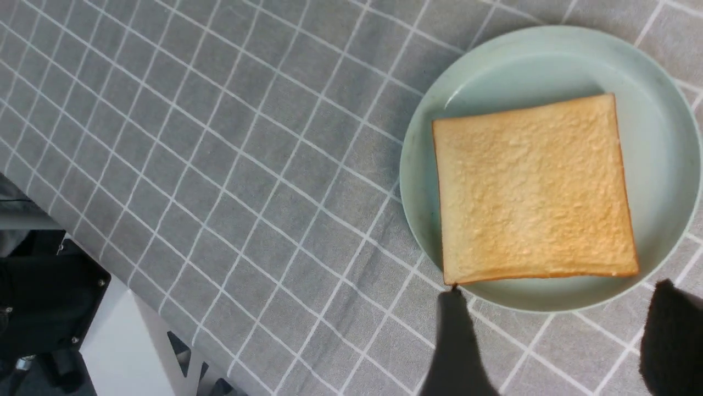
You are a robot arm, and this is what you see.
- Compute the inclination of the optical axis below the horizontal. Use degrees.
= 64
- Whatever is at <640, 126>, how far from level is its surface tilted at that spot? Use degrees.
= 2
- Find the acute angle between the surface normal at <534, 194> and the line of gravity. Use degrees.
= 3
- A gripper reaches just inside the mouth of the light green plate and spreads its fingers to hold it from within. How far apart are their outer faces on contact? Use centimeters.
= 17.9
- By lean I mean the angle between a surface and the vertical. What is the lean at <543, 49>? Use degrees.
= 61
